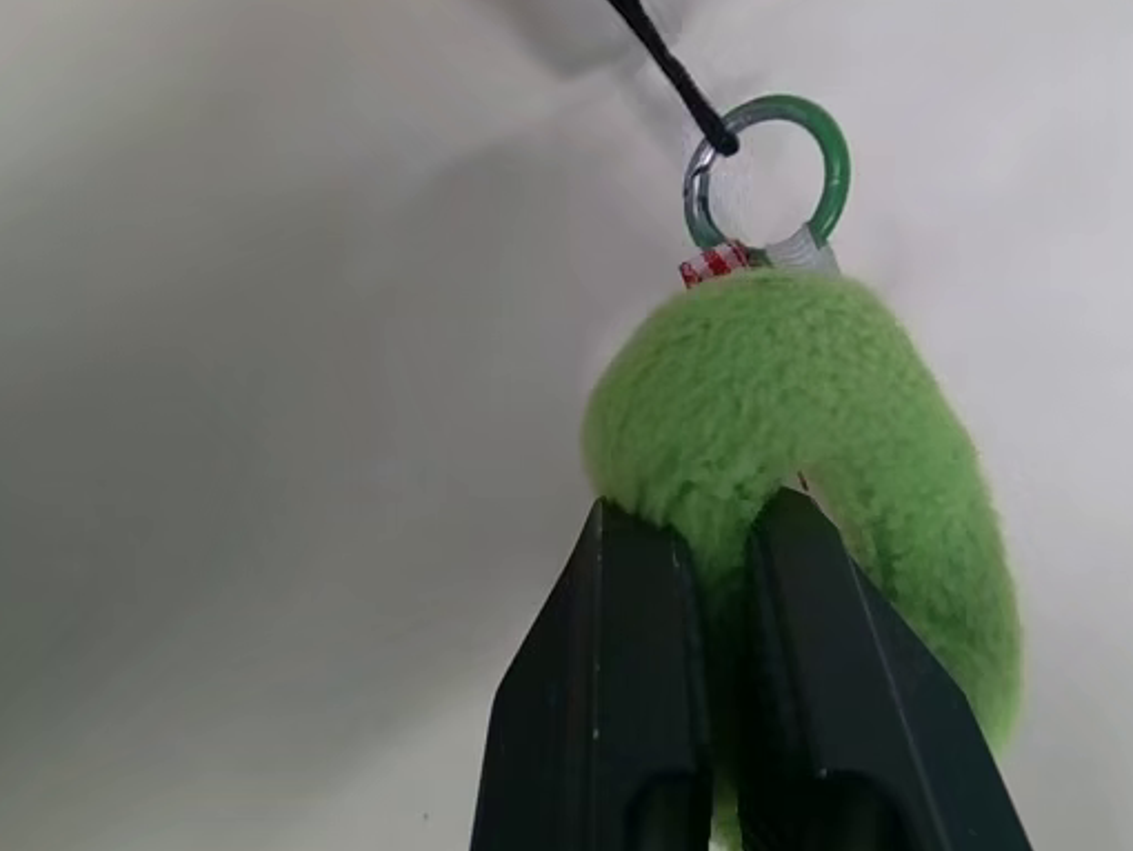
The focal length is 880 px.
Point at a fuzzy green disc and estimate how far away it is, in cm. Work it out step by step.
Pixel: (829, 452)
Edges: (651, 316), (1021, 656)
Span in the image = √((1021 − 651)² + (656 − 316)²) = 502 px
Real span ≈ 5.5 cm
Depth = focal length × real span ÷ span in the image = 880 × 5.5 ÷ 502 = 9.6 cm
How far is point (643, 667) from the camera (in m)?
0.06
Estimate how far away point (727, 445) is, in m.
0.08
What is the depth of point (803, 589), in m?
0.07
